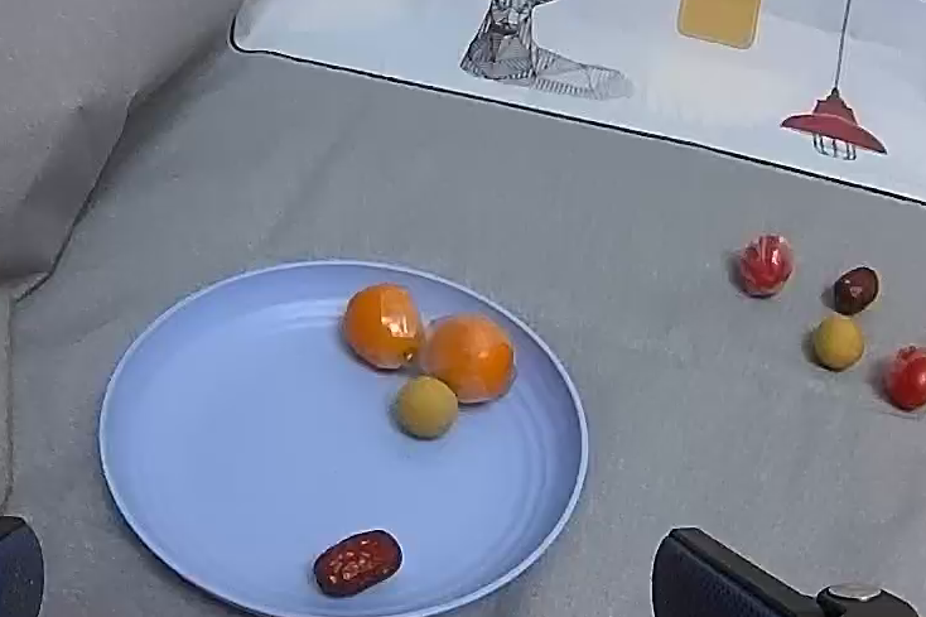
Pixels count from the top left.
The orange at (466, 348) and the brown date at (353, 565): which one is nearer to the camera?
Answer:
brown date
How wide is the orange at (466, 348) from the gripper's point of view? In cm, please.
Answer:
4.2
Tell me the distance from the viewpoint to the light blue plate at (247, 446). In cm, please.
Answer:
39.7
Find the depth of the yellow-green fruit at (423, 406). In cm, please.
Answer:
39.6
